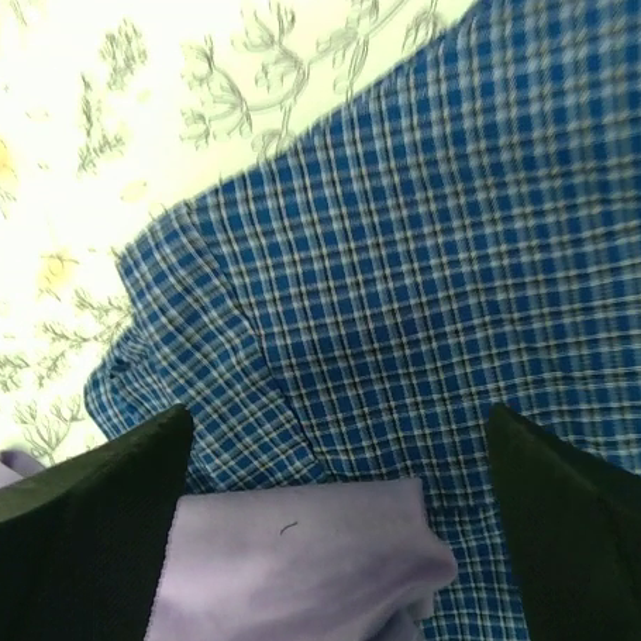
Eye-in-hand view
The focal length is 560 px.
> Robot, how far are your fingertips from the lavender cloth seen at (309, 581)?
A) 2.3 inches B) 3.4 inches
A
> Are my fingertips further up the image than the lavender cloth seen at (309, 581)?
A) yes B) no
A
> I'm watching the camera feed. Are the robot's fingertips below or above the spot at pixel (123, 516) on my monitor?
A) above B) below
A
